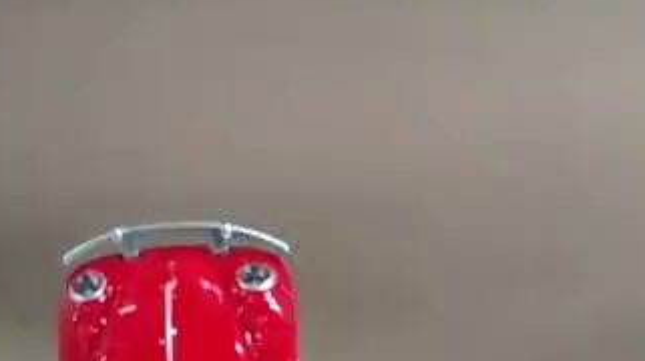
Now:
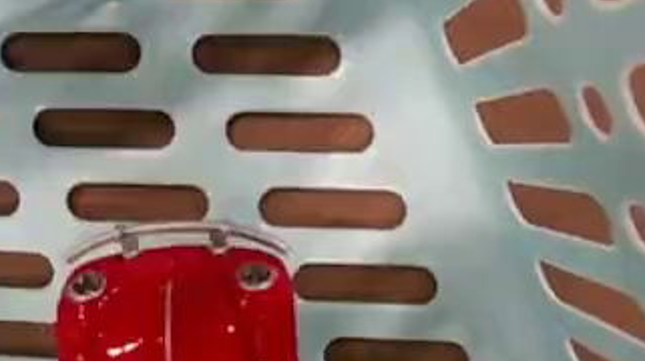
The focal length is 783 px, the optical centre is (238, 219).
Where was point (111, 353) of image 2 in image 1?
moved
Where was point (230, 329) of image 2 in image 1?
moved
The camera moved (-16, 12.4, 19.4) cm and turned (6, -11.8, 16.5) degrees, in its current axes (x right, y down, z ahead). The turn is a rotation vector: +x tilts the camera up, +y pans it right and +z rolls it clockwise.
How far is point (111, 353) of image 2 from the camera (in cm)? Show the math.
In image 1: it moved, so can't triangulate
Estimated depth ~ 13.6 cm
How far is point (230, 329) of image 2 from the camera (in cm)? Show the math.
In image 1: it moved, so can't triangulate
Estimated depth ~ 13.8 cm
